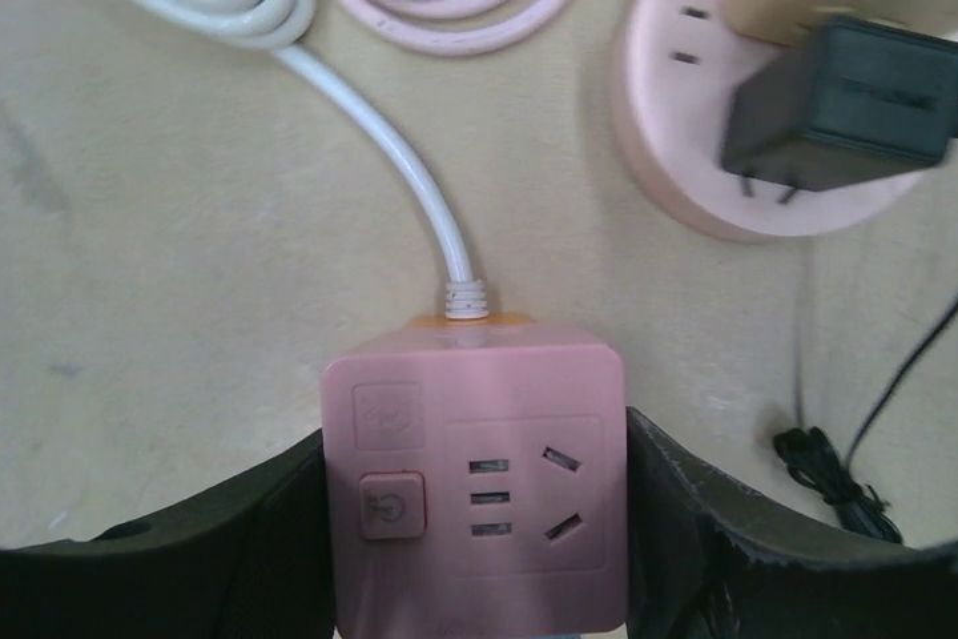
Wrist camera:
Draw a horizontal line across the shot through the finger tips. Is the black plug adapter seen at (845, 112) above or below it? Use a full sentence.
In the shot, the black plug adapter seen at (845, 112) is above the finger tips.
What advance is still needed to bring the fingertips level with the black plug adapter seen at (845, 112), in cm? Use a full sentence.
Looking down the gripper's axis, the fingertips are behind the black plug adapter seen at (845, 112) by 3.1 cm.
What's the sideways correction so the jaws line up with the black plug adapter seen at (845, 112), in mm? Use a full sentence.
The left/right displacement of the black plug adapter seen at (845, 112) relative to the tool tip is 75 mm to the right.
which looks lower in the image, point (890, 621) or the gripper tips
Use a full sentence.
In the image, point (890, 621) appears lower than the gripper tips.
